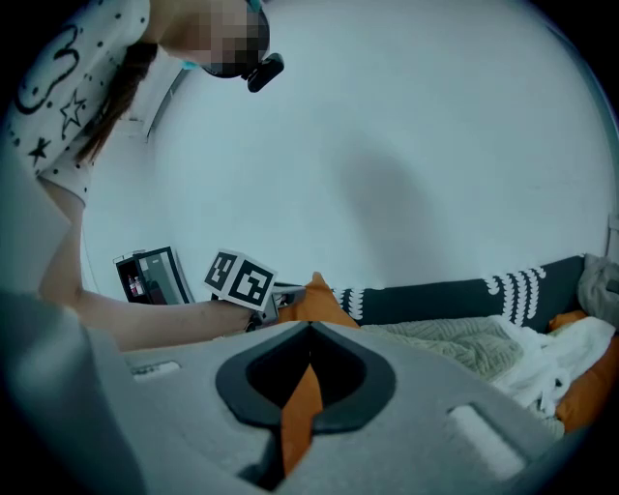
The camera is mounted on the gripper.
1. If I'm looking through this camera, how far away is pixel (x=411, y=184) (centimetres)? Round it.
36 cm
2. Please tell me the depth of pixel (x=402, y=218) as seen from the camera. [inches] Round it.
16 in
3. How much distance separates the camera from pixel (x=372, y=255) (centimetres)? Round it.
46 cm
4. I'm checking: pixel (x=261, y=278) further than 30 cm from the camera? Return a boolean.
False
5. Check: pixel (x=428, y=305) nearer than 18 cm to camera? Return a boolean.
False
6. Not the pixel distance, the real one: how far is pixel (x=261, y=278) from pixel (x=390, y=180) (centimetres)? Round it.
44 cm
